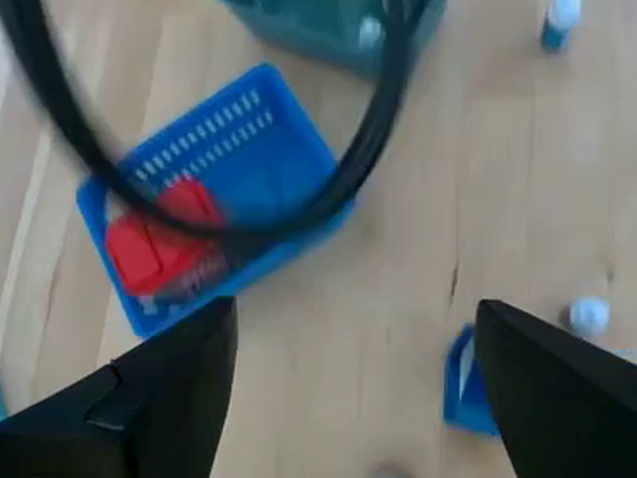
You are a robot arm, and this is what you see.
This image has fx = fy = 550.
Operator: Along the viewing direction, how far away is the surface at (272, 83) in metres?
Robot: 0.341 m.
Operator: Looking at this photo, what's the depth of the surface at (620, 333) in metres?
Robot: 0.315 m.
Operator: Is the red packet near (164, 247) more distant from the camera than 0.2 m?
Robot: Yes.
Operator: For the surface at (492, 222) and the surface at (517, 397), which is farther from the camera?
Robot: The surface at (492, 222).
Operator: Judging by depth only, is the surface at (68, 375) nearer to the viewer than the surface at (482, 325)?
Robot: No.
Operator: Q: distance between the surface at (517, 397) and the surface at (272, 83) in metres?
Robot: 0.287 m.
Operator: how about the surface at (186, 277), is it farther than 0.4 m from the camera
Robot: No.
